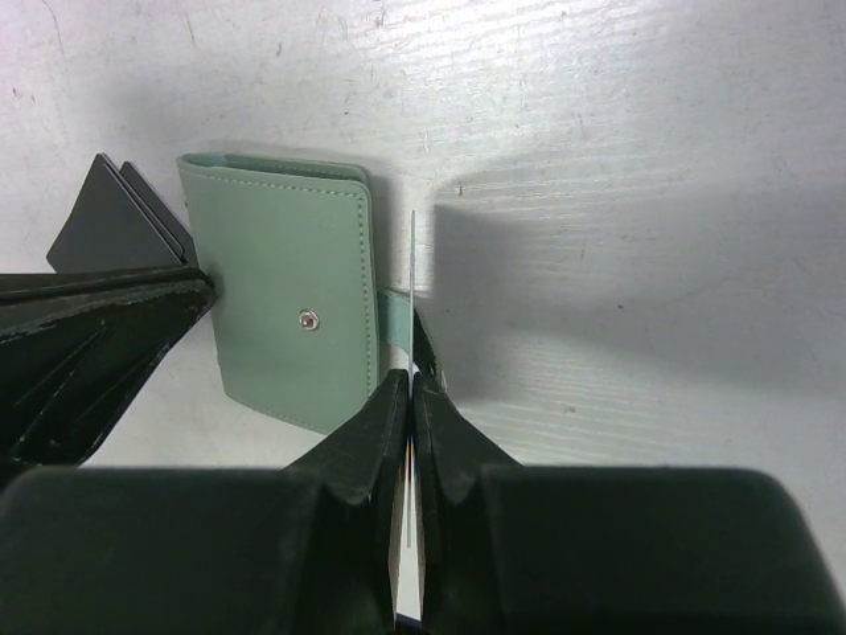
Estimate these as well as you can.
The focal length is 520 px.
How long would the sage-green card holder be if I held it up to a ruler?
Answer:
10.5 centimeters.
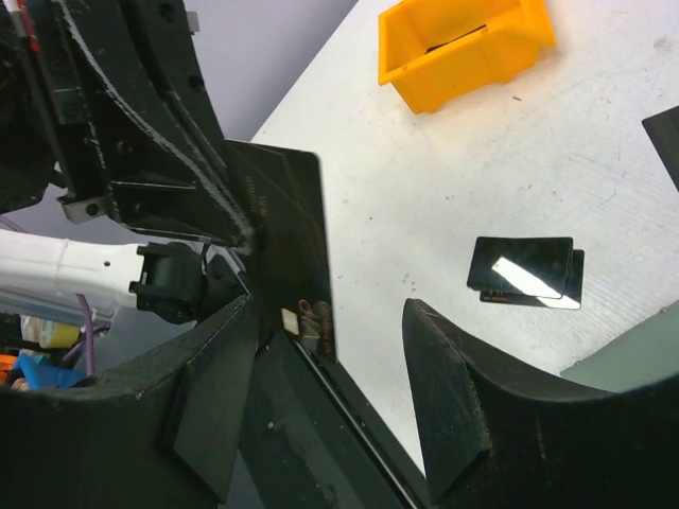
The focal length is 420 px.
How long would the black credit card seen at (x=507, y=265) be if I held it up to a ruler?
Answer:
8.4 centimeters.
